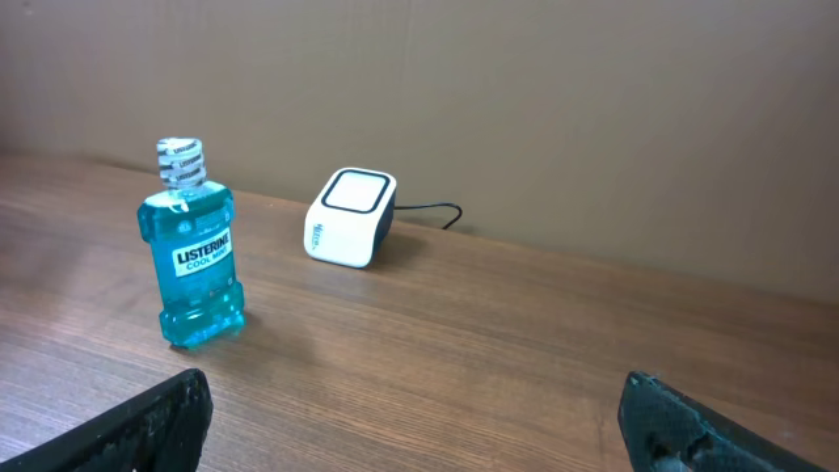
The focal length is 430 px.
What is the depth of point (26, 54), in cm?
74.6
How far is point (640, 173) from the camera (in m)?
0.570
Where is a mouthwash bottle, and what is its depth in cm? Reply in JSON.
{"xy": [185, 215], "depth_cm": 32.4}
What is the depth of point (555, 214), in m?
0.621
